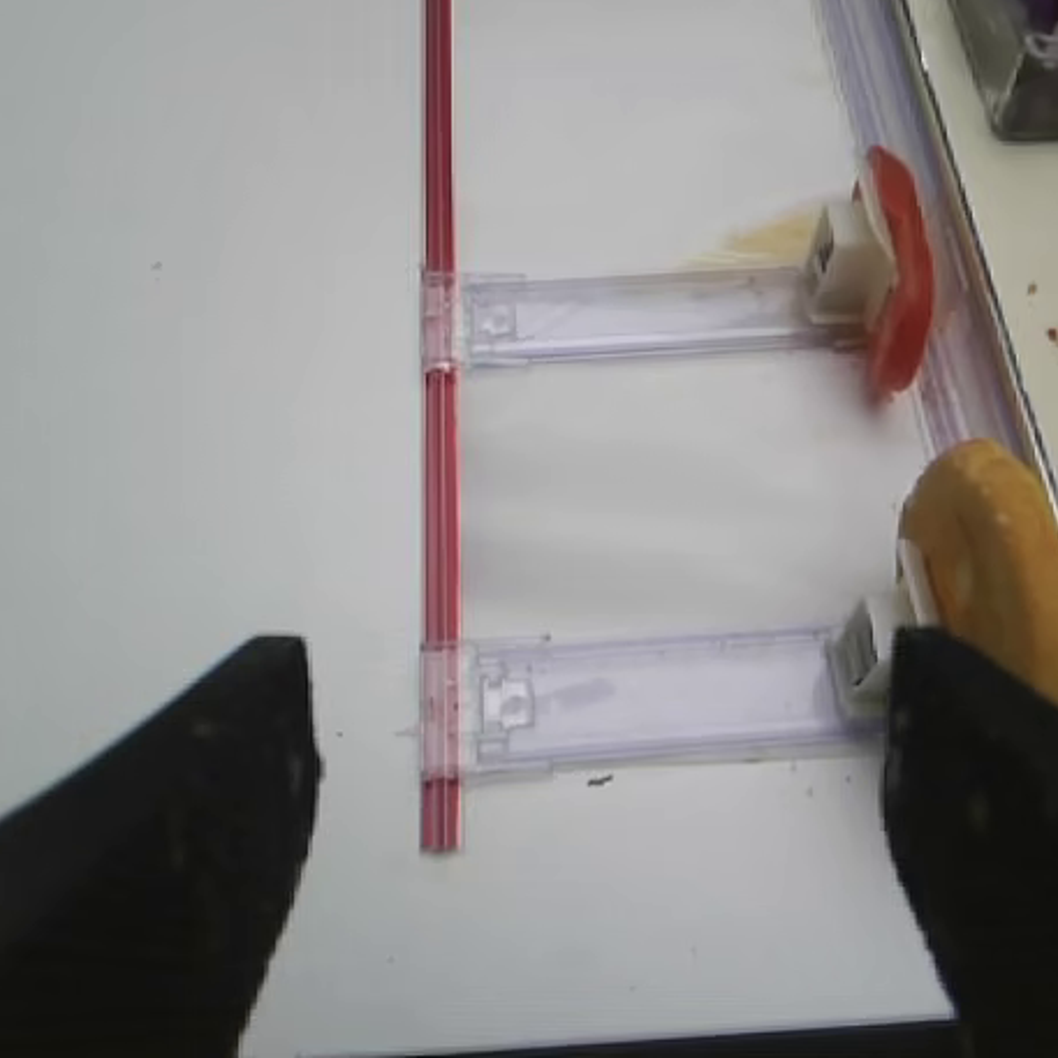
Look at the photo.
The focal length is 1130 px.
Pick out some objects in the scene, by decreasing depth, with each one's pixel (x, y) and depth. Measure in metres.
- clear plastic strip: [480, 320], 0.396 m
- red plastic strip: [899, 336], 0.343 m
- clear plastic strip: [526, 707], 0.328 m

